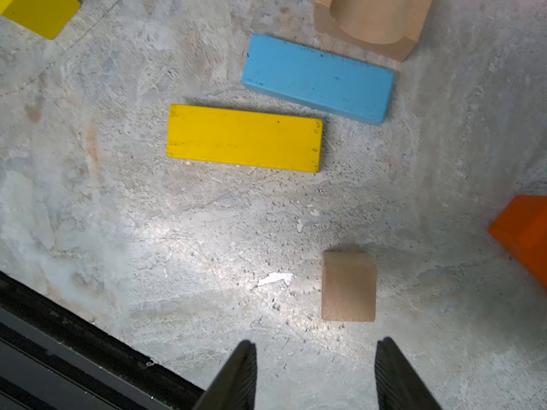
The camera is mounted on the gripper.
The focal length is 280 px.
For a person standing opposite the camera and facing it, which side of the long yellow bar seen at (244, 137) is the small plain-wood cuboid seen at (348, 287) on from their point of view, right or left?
left
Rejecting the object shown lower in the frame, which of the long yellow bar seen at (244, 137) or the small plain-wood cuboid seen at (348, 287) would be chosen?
the long yellow bar
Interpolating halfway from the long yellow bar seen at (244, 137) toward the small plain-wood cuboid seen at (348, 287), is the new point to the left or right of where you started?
right
